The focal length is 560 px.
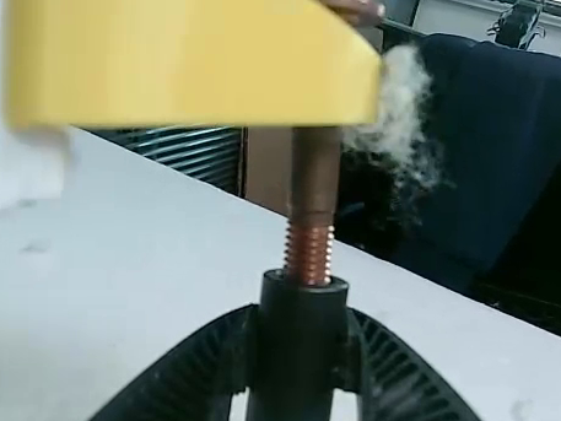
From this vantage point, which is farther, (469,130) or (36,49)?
(469,130)

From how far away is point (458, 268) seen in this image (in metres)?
0.405

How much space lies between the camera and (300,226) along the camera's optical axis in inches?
4.70

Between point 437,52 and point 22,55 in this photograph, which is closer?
point 22,55

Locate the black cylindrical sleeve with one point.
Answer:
(295,409)

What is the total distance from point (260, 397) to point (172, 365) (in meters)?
0.025

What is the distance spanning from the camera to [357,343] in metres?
0.116

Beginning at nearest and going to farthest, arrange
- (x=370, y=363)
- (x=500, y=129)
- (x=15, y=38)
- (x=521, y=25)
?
1. (x=15, y=38)
2. (x=370, y=363)
3. (x=500, y=129)
4. (x=521, y=25)

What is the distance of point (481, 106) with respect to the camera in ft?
1.263

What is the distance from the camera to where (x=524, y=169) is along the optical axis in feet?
1.230

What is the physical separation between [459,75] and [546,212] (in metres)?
0.118

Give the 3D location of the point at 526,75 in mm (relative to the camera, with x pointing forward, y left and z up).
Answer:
(366, -162, 89)

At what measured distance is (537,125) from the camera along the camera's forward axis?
1.201ft

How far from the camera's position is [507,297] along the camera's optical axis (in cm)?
43.8

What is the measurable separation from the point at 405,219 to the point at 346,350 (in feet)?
1.043

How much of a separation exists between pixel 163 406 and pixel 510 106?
1.129 ft

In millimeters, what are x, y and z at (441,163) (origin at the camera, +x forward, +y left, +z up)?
(405, -118, 34)

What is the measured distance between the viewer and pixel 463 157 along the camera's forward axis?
1.297 feet
